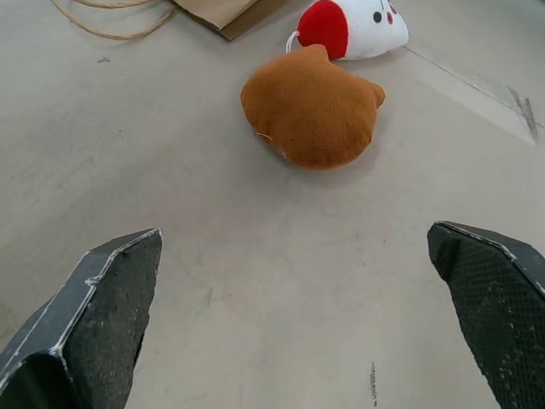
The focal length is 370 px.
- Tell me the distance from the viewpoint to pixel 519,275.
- It's about 70 millimeters away.
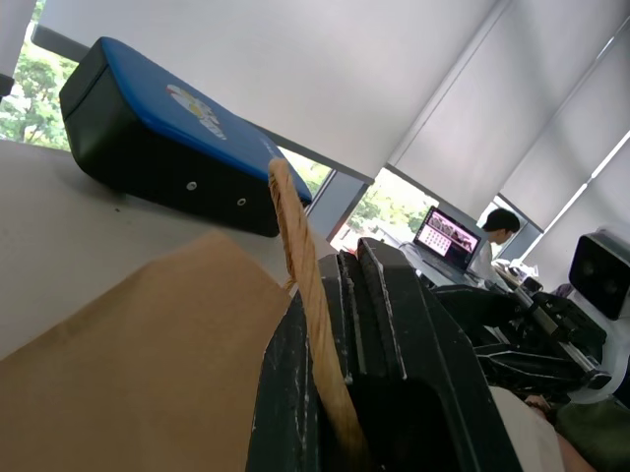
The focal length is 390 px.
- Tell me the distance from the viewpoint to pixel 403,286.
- It's about 69 millimeters away.
